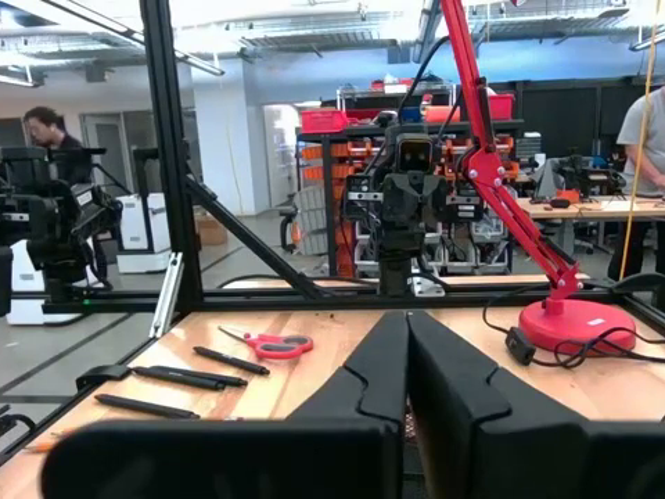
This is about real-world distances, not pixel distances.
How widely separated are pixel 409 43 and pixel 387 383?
543.1 centimetres

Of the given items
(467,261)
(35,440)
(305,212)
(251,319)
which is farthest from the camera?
(305,212)

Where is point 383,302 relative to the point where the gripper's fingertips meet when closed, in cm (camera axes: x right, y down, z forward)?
(6.8, 7.0, 63.6)

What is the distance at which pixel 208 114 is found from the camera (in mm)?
5167

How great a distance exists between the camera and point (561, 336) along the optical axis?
54.0 centimetres

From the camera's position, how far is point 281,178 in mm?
5330

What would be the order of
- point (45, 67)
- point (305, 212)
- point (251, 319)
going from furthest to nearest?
point (45, 67)
point (305, 212)
point (251, 319)

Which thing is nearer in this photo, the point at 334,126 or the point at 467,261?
the point at 467,261

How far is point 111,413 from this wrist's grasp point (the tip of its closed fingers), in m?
0.49

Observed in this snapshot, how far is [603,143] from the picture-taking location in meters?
3.66

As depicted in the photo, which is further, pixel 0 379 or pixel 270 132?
pixel 270 132

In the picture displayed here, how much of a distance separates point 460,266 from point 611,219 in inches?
28.99

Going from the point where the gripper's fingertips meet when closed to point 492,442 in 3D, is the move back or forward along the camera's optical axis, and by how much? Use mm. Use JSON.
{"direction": "back", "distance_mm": 57}

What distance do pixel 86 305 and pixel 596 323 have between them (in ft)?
2.72

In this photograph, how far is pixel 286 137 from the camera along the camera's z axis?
206.92 inches

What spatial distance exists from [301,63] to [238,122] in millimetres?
964

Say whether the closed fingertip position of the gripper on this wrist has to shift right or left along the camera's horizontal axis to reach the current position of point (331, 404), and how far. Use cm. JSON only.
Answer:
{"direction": "left", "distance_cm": 1.7}

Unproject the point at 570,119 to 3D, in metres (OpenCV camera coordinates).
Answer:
(1.998, -1.089, 3.651)

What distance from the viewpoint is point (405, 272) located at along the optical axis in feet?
2.45

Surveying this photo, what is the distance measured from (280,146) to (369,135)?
116.42 inches

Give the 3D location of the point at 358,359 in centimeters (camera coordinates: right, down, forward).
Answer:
(0.4, 1.9, 7.6)

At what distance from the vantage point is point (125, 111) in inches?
196.85

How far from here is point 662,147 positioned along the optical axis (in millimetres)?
2288

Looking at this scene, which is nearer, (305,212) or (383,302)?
(383,302)

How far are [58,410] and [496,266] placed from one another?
2.05 metres

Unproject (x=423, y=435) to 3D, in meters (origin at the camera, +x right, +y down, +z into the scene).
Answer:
(0.017, 0.035, 0.084)

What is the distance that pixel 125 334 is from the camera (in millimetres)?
2964
